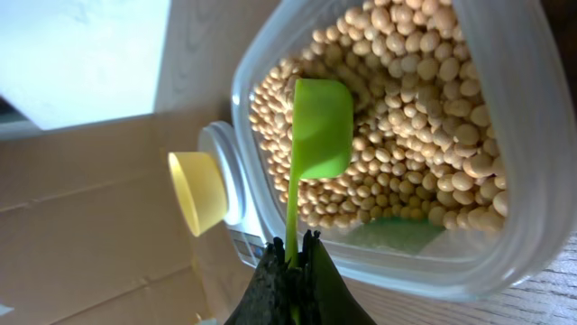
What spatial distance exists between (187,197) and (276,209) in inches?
11.60

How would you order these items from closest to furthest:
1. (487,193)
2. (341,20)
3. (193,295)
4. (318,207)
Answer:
1. (487,193)
2. (341,20)
3. (318,207)
4. (193,295)

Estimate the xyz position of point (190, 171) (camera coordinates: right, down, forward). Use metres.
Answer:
(-0.116, 0.012, 0.357)

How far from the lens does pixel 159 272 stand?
1.06 m

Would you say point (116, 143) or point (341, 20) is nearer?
point (341, 20)

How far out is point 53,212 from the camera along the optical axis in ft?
3.10

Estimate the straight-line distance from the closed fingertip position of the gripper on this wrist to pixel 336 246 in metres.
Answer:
0.05

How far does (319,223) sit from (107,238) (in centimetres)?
107.3

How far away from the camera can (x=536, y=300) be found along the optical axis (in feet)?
0.44

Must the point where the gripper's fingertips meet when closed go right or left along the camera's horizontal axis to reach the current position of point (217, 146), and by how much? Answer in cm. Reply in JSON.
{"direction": "left", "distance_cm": 8.4}

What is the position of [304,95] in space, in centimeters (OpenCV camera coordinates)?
(0.7, -2.6, 11.8)

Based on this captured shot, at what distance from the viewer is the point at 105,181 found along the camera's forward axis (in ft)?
3.34

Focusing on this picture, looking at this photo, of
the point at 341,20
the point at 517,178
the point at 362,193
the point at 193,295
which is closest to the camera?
the point at 517,178

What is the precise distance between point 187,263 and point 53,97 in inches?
27.41

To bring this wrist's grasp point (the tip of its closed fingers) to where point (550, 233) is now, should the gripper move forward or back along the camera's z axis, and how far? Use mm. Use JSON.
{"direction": "back", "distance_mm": 34}

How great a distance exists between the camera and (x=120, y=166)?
104.6cm

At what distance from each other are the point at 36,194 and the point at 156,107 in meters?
0.47

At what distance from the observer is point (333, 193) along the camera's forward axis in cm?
16.0

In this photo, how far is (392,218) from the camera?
0.14 metres

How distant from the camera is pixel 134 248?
1034mm

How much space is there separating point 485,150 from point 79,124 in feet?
3.94

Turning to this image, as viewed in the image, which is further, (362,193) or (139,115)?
(139,115)

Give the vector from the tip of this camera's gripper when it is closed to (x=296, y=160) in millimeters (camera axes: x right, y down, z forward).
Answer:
(4, -35, 19)

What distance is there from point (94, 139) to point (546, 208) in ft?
3.96

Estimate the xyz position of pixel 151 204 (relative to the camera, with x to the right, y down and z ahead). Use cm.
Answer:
(-49.7, 16.0, 107.5)

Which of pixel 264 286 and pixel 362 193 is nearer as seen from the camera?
pixel 264 286

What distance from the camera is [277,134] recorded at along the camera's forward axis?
0.18 metres
